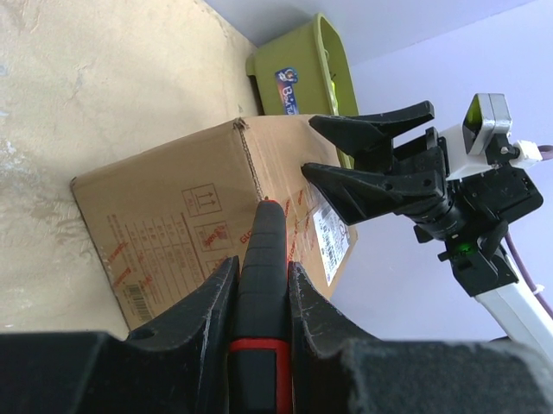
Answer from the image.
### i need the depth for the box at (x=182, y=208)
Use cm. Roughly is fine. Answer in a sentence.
The depth of the box at (x=182, y=208) is 27 cm.

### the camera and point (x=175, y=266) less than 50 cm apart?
yes

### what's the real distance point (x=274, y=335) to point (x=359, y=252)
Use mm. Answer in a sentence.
The estimated distance from point (x=359, y=252) to point (x=274, y=335) is 875 mm.

